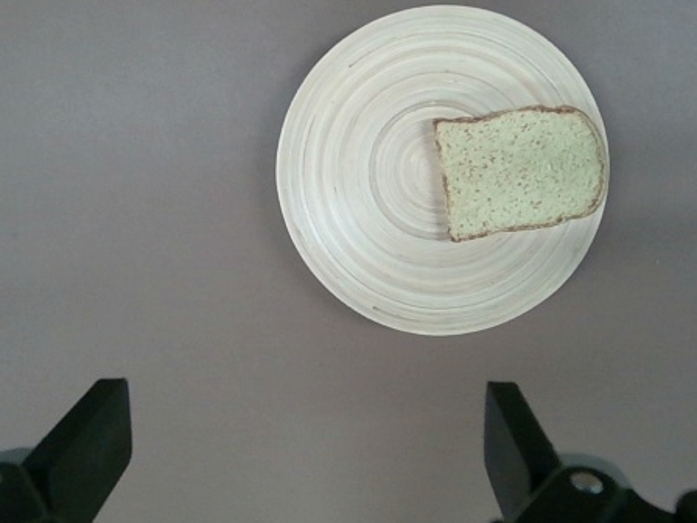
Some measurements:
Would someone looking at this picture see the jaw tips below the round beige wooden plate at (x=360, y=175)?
Yes.
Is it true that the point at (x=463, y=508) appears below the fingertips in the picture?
Yes.
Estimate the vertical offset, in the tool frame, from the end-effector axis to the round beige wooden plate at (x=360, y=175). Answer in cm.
Up: 3.9 cm.
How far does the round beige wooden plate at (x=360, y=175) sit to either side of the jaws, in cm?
Right: 2.3 cm.
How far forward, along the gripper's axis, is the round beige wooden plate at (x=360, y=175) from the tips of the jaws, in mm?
~421 mm.
